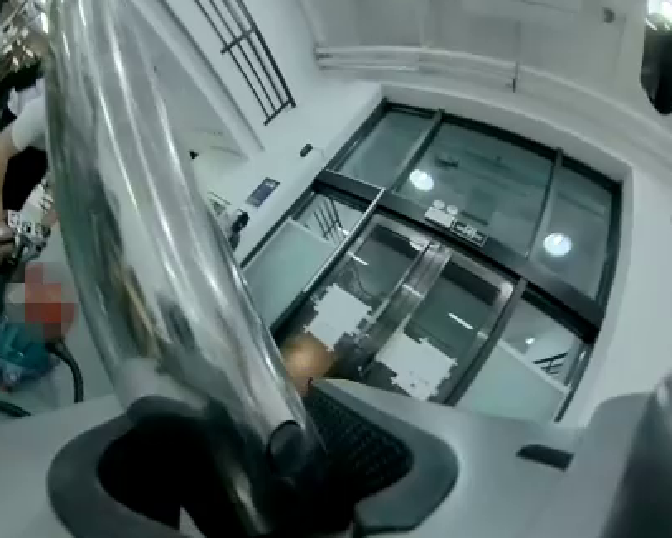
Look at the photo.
Checking: how far is the spot at pixel (287,78) from my camera right now in m? 3.51
Camera-to-spot at pixel (459,70) range in m? 2.98
How much more depth does the spot at pixel (406,62) have than the spot at pixel (399,371) in m? 0.99
Compare the depth of the spot at pixel (316,131) and the spot at pixel (219,83); which is closer to the camera? spot at pixel (219,83)
Could you estimate how far the spot at pixel (292,232) is from the camera in m? 3.20
How much distance lies between the spot at pixel (399,371) and the spot at pixel (316,131), point to point in m? 3.24
